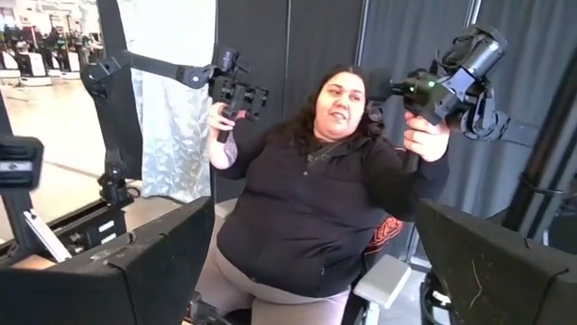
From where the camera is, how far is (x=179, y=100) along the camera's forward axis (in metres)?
2.748

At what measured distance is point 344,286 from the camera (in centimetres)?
81.2

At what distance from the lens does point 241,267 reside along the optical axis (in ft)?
2.710

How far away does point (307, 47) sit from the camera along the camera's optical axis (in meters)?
1.957

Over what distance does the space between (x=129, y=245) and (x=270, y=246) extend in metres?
0.771

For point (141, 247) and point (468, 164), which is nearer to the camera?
point (141, 247)

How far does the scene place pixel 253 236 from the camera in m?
0.838

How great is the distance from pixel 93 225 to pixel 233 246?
15.52 inches

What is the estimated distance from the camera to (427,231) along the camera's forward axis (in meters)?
0.099

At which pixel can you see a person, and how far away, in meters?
(315, 181), 0.841 meters

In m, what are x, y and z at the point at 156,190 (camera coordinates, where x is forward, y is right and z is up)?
(3.102, -1.432, -0.270)

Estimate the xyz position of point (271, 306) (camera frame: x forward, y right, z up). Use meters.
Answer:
(0.771, -0.050, -0.373)

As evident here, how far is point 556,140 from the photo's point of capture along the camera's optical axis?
1.443 ft

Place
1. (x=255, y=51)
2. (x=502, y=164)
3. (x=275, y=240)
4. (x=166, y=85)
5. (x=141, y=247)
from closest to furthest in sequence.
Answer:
(x=141, y=247) → (x=275, y=240) → (x=502, y=164) → (x=255, y=51) → (x=166, y=85)

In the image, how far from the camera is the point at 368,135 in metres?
0.852

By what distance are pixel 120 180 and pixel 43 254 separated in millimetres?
280

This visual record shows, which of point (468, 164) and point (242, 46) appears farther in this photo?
point (242, 46)

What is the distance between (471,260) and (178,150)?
3.094 m
